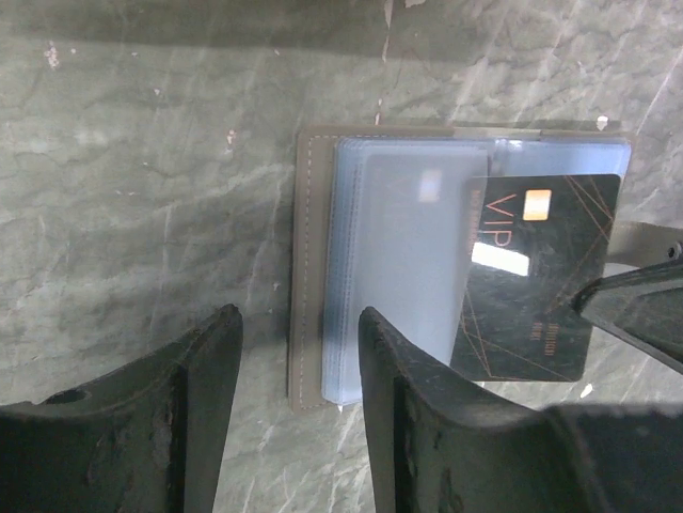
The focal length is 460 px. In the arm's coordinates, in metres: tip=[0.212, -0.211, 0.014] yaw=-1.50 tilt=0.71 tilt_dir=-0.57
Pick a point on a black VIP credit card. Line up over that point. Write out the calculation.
Black VIP credit card: pixel (538, 237)
Spot straight below the gripper: (283, 300)
Offset right in the picture ≈ 0.089 m
Offset up in the picture ≈ 0.019 m
Picture right, in the arm's axes = (cos(yaw), sin(yaw)) = (cos(-1.50), sin(-1.50)) = (0.071, -0.997)
Picture up, in the arm's axes = (-sin(yaw), cos(yaw)) = (0.997, 0.071)
Move = offset right · picture right + offset up · picture up = 0.089 · (0.071, -0.997) + 0.019 · (0.997, 0.071) = (0.025, -0.087) m
New position = tip + move = (0.212, -0.211) + (0.025, -0.087) = (0.237, -0.298) m
Distance to move = √(0.025² + (-0.087)²) = 0.091 m
Lined up to begin with (within 0.02 m)? 0.091 ≥ 0.02, so no
